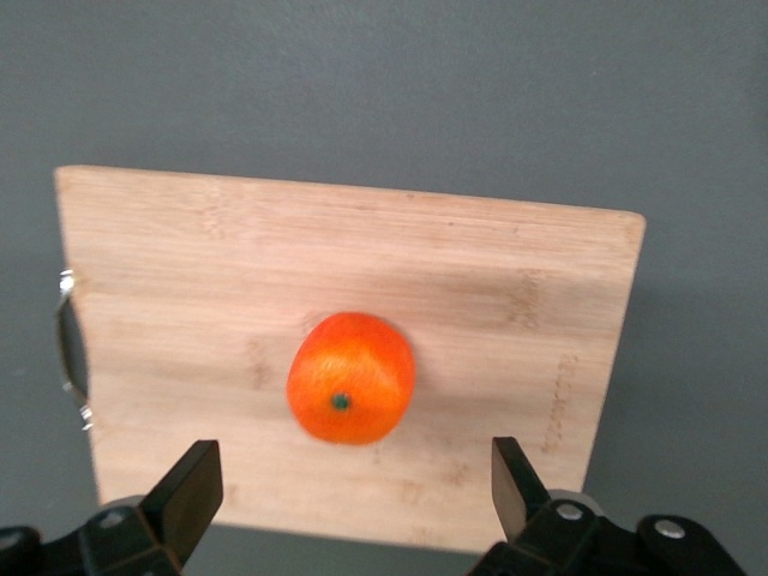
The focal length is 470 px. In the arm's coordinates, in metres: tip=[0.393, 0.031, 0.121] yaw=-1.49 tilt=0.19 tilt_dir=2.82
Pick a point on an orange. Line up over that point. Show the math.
Orange: pixel (353, 371)
Spot straight below the gripper: (375, 387)
Error right in the picture: about -0.010 m
Error up in the picture: about 0.008 m
Picture right, in the arm's axes = (cos(yaw), sin(yaw)) = (cos(-1.49), sin(-1.49)) = (0.081, -0.997)
Picture up, in the arm's axes = (-sin(yaw), cos(yaw)) = (0.997, 0.081)
Move = error right * picture right + error up * picture up = -0.010 * (0.081, -0.997) + 0.008 * (0.997, 0.081) = (0.007, 0.011) m
Target = tip + move = (0.393, 0.031) + (0.007, 0.011) = (0.400, 0.042) m
Distance to move = sqrt(0.007^2 + 0.011^2) = 0.013 m
Lined up to begin with (within 0.02 m)? 0.013 < 0.02, so yes
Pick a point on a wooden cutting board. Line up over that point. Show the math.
Wooden cutting board: pixel (207, 275)
Spot straight below the gripper: (375, 387)
Error right in the picture: about -0.105 m
Error up in the picture: about 0.044 m
Picture right, in the arm's axes = (cos(yaw), sin(yaw)) = (cos(-1.49), sin(-1.49)) = (0.081, -0.997)
Picture up, in the arm's axes = (-sin(yaw), cos(yaw)) = (0.997, 0.081)
Move = error right * picture right + error up * picture up = -0.105 * (0.081, -0.997) + 0.044 * (0.997, 0.081) = (0.035, 0.108) m
Target = tip + move = (0.393, 0.031) + (0.035, 0.108) = (0.428, 0.139) m
Distance to move = sqrt(0.035^2 + 0.108^2) = 0.114 m
Lined up to begin with (within 0.02 m)? 0.114 >= 0.02, so no
